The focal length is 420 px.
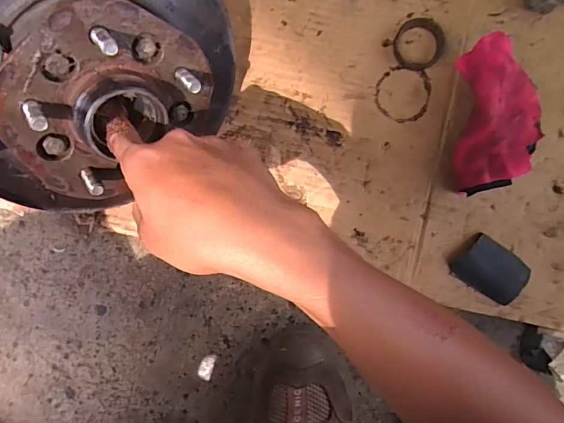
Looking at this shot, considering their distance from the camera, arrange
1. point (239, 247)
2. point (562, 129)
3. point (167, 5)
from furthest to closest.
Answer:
point (562, 129) > point (167, 5) > point (239, 247)

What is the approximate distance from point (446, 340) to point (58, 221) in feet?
1.35

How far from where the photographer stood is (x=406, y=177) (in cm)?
44.7

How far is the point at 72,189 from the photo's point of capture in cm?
33.8

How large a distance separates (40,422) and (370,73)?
526 mm

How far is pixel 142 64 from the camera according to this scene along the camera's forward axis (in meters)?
0.31

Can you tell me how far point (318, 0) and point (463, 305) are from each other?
13.97 inches

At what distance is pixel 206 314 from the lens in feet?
1.55

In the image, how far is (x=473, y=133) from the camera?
40.7 cm

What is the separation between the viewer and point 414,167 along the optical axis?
0.45 metres

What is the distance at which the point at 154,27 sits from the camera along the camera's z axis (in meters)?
0.30

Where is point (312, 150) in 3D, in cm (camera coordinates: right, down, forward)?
(3.3, -6.5, 45.3)

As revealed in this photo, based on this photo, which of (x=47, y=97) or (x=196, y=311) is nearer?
(x=47, y=97)

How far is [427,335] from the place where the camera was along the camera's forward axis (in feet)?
0.80

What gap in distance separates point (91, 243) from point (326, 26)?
0.34 metres

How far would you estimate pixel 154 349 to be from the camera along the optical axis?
18.61 inches

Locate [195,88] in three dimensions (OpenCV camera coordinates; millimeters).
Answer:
(-65, -92, 318)

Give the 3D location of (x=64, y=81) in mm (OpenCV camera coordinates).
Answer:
(-148, -89, 290)

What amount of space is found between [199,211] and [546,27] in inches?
16.52

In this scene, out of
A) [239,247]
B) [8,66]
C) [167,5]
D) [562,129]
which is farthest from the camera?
[562,129]

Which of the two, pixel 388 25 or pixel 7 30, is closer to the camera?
pixel 7 30

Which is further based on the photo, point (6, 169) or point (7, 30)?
point (6, 169)

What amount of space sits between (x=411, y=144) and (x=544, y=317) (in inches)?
8.99
